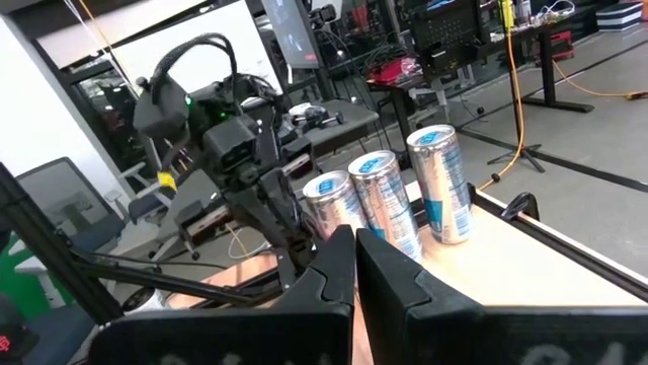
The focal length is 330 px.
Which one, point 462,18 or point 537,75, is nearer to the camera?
point 462,18

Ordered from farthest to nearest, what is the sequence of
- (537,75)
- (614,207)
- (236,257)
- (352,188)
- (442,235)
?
(537,75)
(236,257)
(614,207)
(442,235)
(352,188)

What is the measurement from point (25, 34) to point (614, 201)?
168.34 inches

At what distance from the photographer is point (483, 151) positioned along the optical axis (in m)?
2.544

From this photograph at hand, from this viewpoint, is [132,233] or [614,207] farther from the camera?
[132,233]

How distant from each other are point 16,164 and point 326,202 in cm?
334.9

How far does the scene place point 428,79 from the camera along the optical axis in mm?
2219

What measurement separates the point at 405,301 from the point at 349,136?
98.1cm

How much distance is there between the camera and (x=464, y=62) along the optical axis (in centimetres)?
221.7

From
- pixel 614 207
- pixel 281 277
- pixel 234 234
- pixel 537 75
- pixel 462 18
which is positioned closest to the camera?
pixel 281 277

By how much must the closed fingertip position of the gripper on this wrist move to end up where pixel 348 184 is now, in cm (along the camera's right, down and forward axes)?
(0.9, -1.7, 22.7)

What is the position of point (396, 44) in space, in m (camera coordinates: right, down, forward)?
(0.596, -1.242, 2.932)

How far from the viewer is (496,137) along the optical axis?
104.77 inches

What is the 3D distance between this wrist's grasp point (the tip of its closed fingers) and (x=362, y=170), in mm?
225

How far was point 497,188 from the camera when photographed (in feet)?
6.868

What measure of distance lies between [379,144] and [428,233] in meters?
2.863

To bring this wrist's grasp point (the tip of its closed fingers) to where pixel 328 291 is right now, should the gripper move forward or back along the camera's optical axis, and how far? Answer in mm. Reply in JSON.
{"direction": "back", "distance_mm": 45}

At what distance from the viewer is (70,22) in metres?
2.708

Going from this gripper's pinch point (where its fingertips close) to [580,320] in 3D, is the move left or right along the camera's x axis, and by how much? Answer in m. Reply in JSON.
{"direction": "right", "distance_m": 0.017}

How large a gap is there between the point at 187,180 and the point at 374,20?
2691mm

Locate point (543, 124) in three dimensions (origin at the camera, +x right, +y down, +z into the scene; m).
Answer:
(1.690, -0.464, 2.579)

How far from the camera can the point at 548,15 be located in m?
2.375

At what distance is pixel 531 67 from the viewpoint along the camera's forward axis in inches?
142.82

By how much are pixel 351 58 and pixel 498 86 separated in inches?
66.32

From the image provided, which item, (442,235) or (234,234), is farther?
(234,234)

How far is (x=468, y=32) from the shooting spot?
216.6cm

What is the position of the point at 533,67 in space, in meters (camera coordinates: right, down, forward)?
(2.257, -1.281, 3.613)
